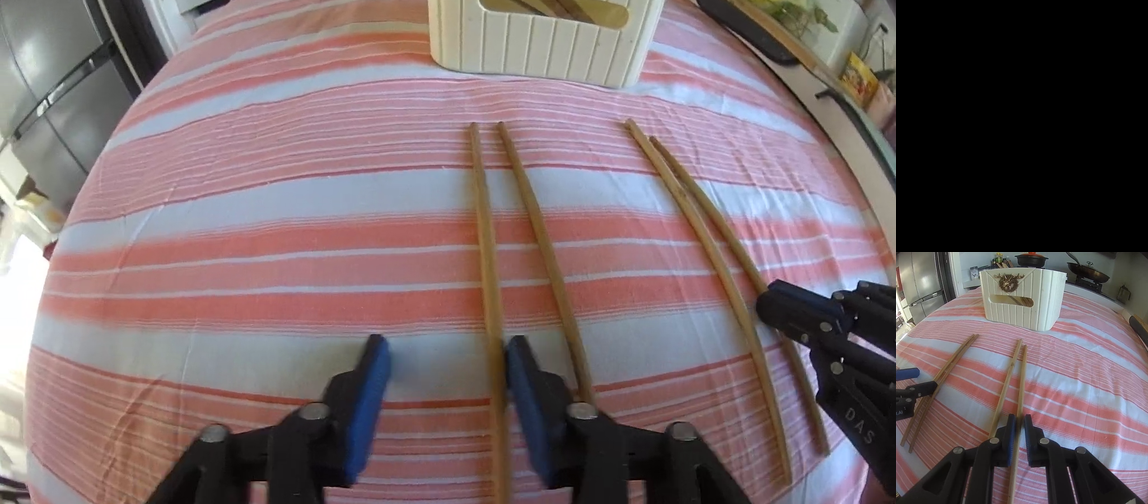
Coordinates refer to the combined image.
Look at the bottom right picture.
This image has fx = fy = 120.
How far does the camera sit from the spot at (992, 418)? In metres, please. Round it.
0.12
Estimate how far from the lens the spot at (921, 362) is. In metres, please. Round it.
0.17
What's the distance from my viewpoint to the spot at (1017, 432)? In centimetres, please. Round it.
11
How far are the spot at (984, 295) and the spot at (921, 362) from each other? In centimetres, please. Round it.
19
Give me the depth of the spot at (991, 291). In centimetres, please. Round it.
18
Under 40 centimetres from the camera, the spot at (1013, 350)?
yes
